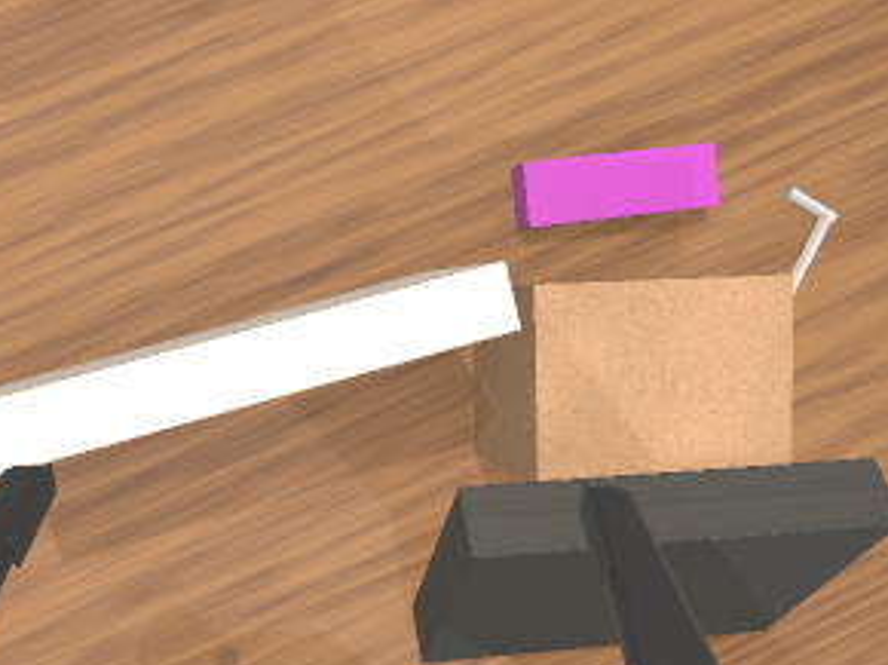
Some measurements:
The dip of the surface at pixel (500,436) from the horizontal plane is 90 deg.
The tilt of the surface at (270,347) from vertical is 90 deg.
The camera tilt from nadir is 14 deg.
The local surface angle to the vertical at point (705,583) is 38 deg.
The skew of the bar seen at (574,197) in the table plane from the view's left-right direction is 7 deg.
